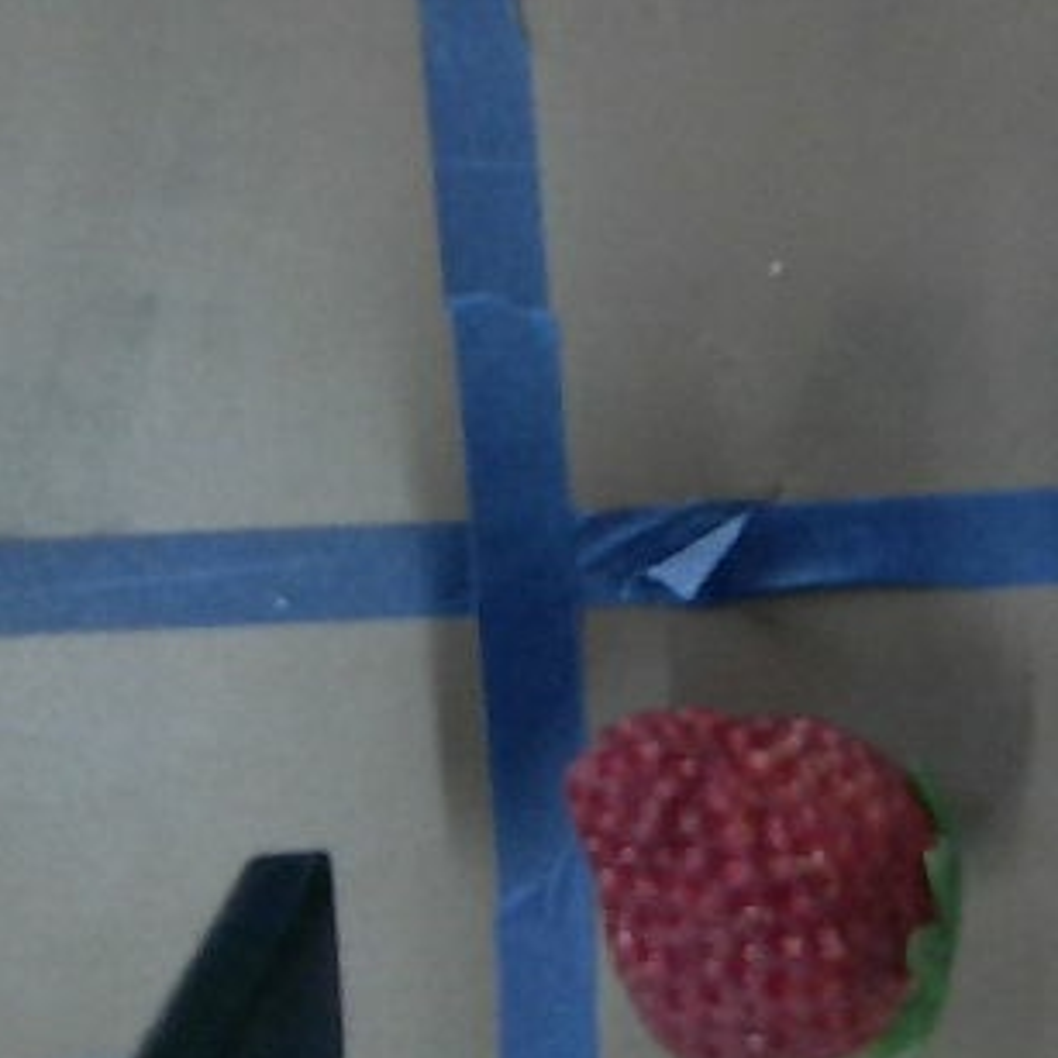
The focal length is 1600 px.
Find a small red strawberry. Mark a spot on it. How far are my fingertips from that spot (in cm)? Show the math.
Where the fingertips would meet: pixel (812, 881), depth ~ 16.0 cm
Small red strawberry: pixel (773, 866), depth ~ 13.8 cm
Ahead = object depth - fingertip depth = 13.8 - 16.0 = -2.2 cm
Right of the fingertips ~ -0.5 cm
Down from the fingertips ~ -0.9 cm
Straight-line distance = sqrt(ahead**2 + right**2 + down**2) = sqrt((-2.2)**2 + (-0.5)**2 + (-0.9)**2) = 2.4 cm
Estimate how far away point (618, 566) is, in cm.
15.9
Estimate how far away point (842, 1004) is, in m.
0.14
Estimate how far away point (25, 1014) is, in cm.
16.9
